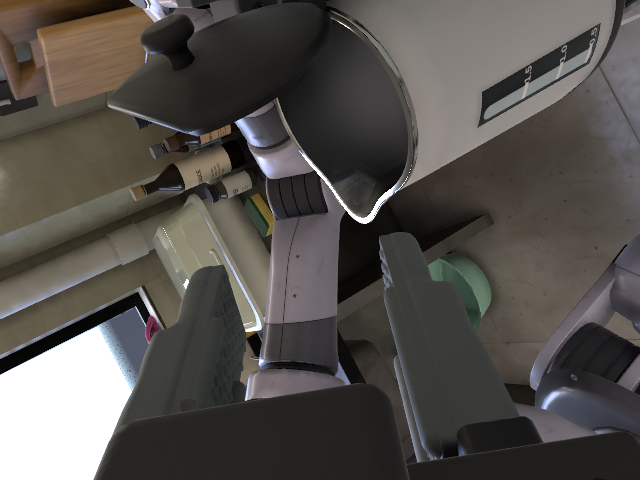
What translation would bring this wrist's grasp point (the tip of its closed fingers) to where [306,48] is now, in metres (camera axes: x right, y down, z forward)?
(-0.002, -0.092, 0.047)

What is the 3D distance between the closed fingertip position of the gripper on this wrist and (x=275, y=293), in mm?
380

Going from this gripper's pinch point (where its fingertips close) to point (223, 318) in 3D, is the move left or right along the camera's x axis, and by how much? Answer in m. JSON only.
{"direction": "left", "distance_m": 0.024}

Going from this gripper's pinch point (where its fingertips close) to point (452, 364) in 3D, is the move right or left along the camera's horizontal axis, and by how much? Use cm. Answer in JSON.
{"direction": "right", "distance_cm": 2.9}

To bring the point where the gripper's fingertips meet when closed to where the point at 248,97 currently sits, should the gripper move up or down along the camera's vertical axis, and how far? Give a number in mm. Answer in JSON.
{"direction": "up", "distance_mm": 69}

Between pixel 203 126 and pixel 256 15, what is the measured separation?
8.6cm

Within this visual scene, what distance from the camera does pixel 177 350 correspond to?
0.383 ft

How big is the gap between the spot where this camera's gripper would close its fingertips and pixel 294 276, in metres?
0.373

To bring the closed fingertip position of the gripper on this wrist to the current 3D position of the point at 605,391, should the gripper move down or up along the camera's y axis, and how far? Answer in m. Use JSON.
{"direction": "down", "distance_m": 0.153}

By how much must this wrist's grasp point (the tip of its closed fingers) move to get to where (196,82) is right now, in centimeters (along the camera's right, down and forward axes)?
(-4.8, -8.0, 5.0)

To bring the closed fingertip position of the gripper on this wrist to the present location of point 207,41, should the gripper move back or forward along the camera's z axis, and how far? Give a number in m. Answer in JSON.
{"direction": "forward", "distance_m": 0.082}

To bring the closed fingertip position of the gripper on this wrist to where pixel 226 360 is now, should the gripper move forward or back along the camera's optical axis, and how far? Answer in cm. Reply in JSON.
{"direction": "back", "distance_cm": 2.2}

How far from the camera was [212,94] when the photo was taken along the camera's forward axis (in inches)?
7.77

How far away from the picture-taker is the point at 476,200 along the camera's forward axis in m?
1.731

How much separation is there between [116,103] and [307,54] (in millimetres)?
101

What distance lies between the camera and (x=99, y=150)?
4.594 feet

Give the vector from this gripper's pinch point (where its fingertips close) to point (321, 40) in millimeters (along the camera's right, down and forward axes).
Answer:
(4, -98, 52)

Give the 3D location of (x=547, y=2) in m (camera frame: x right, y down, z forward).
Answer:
(0.129, -0.135, 0.287)

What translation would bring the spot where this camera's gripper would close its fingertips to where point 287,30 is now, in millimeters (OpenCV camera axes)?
(-11, -105, 60)

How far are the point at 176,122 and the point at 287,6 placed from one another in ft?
0.303
